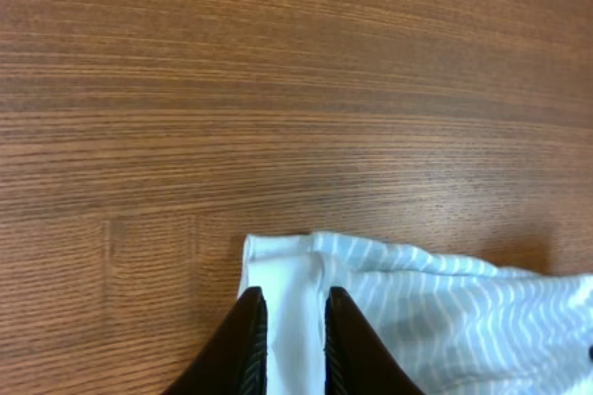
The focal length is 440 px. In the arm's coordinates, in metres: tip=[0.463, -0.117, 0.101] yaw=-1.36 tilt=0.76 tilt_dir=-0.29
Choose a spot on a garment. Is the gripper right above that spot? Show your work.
Garment: at (489, 329)
Going straight down, the gripper lands at: (192, 271)
Gap right in the image ≈ 0.172 m
Gap up in the image ≈ -0.036 m
Image right, in the arm's axes = (cos(yaw), sin(yaw)) = (cos(-1.36), sin(-1.36)) = (0.209, -0.978)
Image up, in the arm's axes = (-sin(yaw), cos(yaw)) = (0.978, 0.209)
Move = gap right × image right + gap up × image up = 0.172 × (0.209, -0.978) + (-0.036) × (0.978, 0.209) = (0.001, -0.176) m
Target = tip + move = (0.463, -0.117) + (0.001, -0.176) = (0.464, -0.293) m
Length of the move = √(0.001² + (-0.176)²) = 0.176 m
Lined up (within 0.02 m)? 0.176 ≥ 0.02, so no
